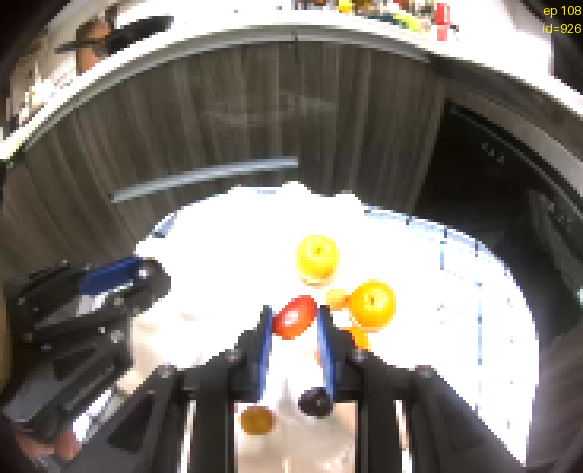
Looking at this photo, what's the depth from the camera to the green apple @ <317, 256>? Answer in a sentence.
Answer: The camera is 20.6 cm from the green apple @ <317, 256>.
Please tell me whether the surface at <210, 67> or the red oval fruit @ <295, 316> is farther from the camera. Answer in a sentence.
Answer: It's the surface at <210, 67>.
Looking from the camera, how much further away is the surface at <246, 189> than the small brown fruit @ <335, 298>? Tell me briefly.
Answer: Something like 3.9 cm.
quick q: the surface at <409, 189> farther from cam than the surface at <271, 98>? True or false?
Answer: True
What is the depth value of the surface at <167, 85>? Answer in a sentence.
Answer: I'd estimate 34.3 cm.
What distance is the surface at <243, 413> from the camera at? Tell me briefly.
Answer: Maybe 13.1 cm.
